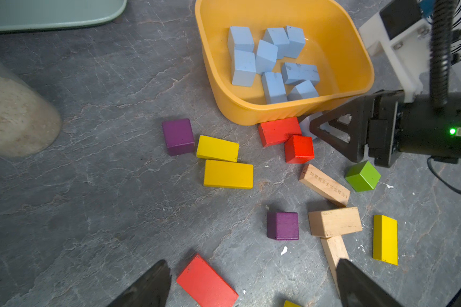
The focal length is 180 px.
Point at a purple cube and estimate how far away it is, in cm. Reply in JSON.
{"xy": [281, 222], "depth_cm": 20.6}
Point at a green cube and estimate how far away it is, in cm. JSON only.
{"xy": [364, 176], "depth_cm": 25.8}
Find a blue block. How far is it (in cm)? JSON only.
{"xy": [273, 84], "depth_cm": 26.7}
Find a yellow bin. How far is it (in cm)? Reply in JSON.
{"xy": [333, 49], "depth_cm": 31.3}
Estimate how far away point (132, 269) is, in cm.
17.9
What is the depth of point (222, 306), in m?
0.18
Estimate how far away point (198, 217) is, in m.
0.21
